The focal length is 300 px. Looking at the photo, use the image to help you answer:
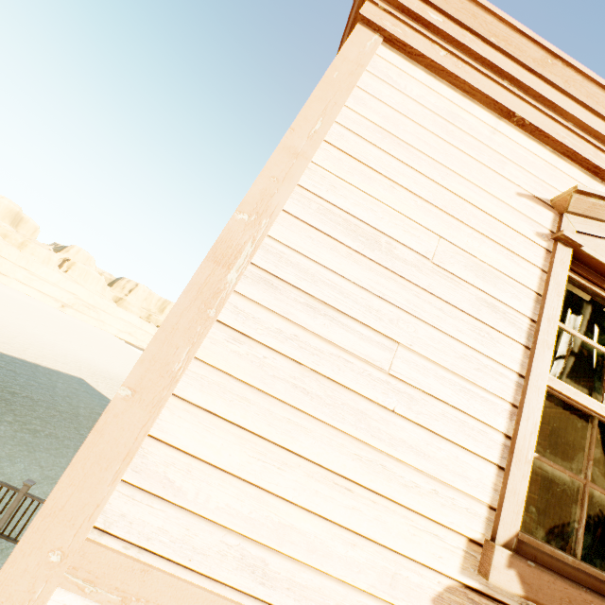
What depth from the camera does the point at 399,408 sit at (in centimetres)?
138

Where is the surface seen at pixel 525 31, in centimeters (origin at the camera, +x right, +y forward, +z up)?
(144, 196, 175)

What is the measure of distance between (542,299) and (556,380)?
46cm

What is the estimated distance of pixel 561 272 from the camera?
1764 mm

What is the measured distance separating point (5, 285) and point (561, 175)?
305ft

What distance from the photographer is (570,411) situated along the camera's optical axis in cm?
397

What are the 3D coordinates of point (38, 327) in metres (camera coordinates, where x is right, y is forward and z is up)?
(-28.91, 33.09, -2.74)

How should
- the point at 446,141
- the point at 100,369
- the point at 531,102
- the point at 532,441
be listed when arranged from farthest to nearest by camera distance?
the point at 100,369 > the point at 531,102 > the point at 446,141 > the point at 532,441

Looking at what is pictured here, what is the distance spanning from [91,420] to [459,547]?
16711 millimetres

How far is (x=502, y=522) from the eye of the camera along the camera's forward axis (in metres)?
1.33

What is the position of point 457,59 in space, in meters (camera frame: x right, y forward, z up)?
(1.00, 1.96, 1.58)

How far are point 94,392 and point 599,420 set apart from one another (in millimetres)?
22595

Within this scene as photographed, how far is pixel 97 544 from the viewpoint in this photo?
103 cm

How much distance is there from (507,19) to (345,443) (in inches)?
108

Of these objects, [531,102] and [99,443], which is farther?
[531,102]

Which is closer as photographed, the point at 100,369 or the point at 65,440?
the point at 65,440

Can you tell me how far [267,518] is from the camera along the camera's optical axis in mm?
1163

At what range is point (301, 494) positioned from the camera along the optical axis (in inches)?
47.6

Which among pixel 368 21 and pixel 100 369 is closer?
pixel 368 21

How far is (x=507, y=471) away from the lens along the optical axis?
1410 millimetres

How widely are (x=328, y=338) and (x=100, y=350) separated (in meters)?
48.1

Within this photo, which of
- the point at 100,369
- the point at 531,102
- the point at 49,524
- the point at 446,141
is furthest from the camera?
the point at 100,369

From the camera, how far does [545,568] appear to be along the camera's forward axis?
132cm
